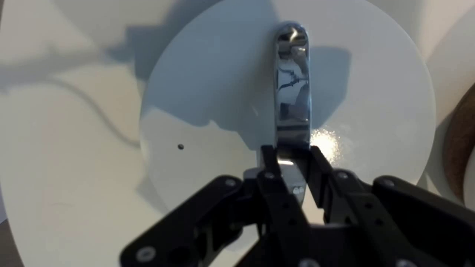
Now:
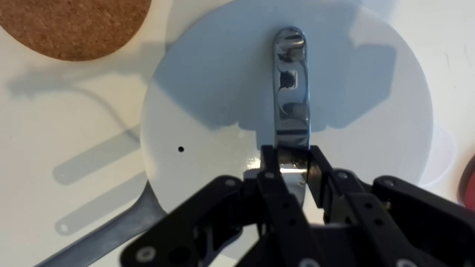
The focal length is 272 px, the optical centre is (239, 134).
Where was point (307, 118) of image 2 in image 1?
moved
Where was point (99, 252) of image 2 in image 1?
out of view
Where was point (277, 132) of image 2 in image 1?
moved
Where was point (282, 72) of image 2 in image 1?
moved
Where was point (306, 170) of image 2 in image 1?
moved
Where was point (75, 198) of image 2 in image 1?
out of view
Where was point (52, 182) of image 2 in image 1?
out of view
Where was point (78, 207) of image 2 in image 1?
out of view
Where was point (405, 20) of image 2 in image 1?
out of view
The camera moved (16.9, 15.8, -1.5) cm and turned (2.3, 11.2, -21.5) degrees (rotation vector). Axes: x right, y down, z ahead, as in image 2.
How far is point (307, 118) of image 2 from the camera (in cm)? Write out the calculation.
Match in image 1: it moved, so can't triangulate
Depth by eye ≈ 16.1 cm
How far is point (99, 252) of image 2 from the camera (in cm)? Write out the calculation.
Match in image 1: out of view, so can't triangulate
Depth by eye ≈ 22.4 cm
